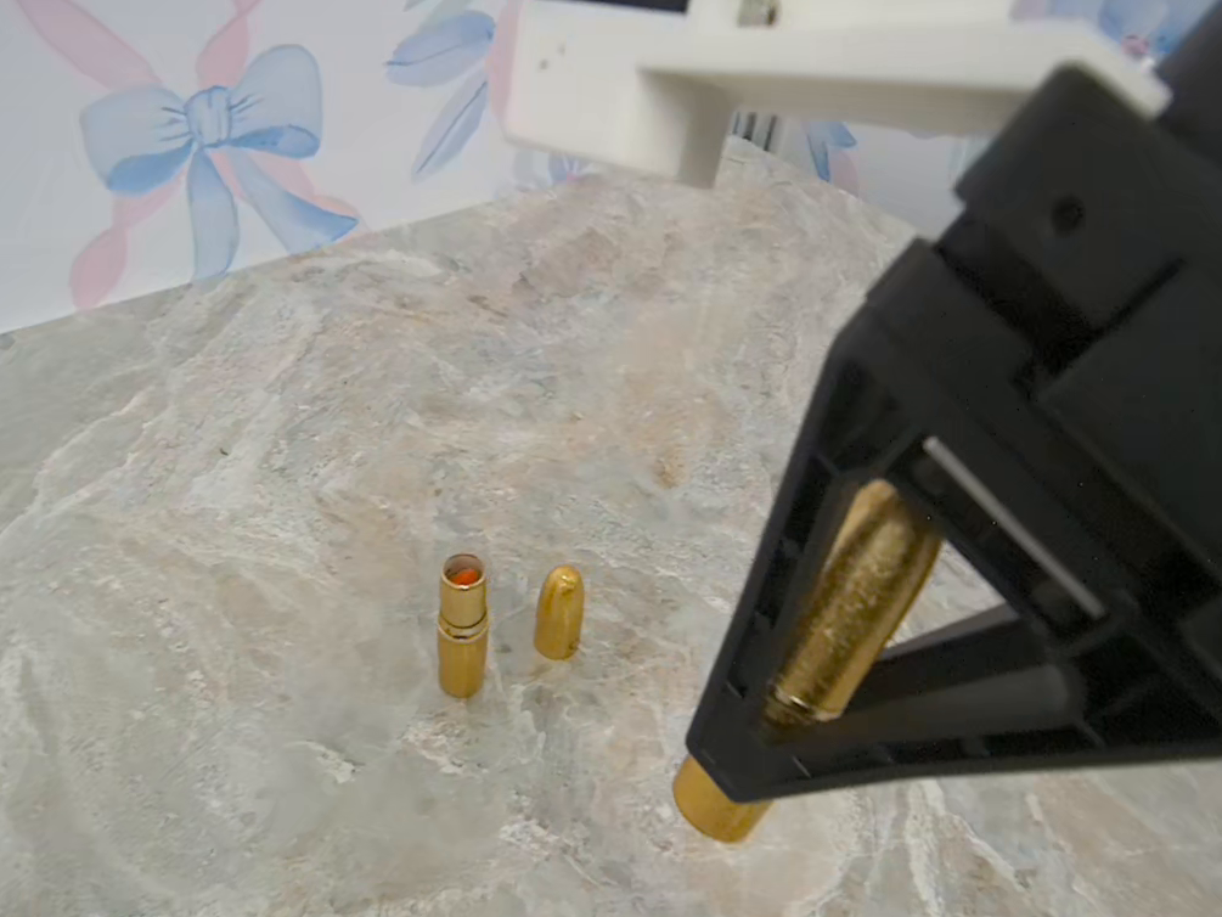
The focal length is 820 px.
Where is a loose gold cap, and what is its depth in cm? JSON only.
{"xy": [557, 614], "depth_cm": 32.9}
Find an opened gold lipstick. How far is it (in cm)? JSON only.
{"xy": [463, 620], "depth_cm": 29.6}
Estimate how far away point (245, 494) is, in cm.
38.6
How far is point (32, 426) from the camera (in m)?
0.402
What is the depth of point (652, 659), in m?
0.347
